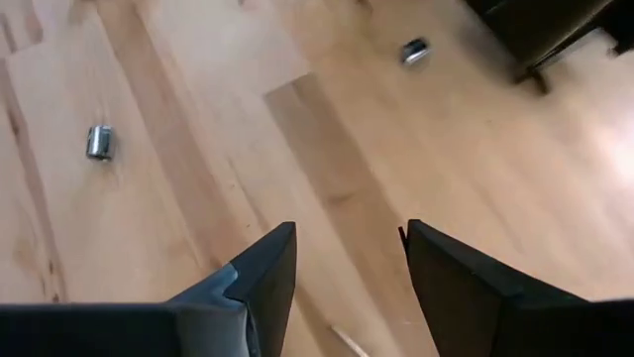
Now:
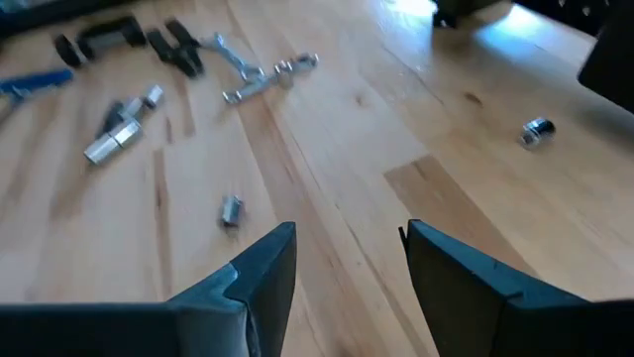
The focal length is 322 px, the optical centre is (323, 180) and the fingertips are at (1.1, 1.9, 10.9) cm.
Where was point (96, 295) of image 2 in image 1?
out of view
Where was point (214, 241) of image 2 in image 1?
[88, 175]
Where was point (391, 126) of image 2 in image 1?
[275, 34]
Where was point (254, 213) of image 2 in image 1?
[128, 142]
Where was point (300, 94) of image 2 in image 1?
out of view
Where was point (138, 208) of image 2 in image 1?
out of view
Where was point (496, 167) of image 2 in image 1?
[375, 89]
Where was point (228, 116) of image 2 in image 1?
[84, 14]
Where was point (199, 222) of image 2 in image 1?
[67, 153]
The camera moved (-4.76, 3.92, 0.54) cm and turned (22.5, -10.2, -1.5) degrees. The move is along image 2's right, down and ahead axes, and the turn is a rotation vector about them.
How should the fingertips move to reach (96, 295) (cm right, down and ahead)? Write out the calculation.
In image 1: out of view, so can't triangulate
Estimated depth ≈ 21.8 cm
Right of the camera ≈ -15.6 cm
Down from the camera ≈ 7.9 cm
Offset = (right, down, depth) − fingertips = (-15.6, 7.9, 21.8) − (1.1, 1.9, 10.9) = (-16.7, 6.0, 10.9) cm
Between the fingers? no
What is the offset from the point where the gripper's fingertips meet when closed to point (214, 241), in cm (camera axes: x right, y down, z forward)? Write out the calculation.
In image 1: (88, 175)
Lens distortion: small
With the camera's turn undone = (88, 175) rotated by (-22.5, 10.2, 1.5) degrees = (153, 296)
Disparity in x = 153 − 214 = -61 px
Pixels from centre = 153 − 323 = -170 px
Depth = (focal length × move right − pixels from centre × move ahead) ÷ disparity = (322 × (-4.76) − (-170) × 0.54) ÷ (-61) = (-1532.72 − (-91.8)) ÷ (-61) = -1440.92 ÷ (-61) = 23.6 cm
Right of the camera = (x − centre x) × depth ÷ focal length = (214 − 323) × 23.6 ÷ 322 = -8.0 cm
Down from the camera = (y − centre y) × depth ÷ focal length = (241 − 180) × 23.6 ÷ 322 = 4.5 cm
Offset = (right, down, depth) − fingertips = (-8.0, 4.5, 23.6) − (1.1, 1.9, 10.9) = (-9.1, 2.6, 12.7) cm
Between the fingers? no
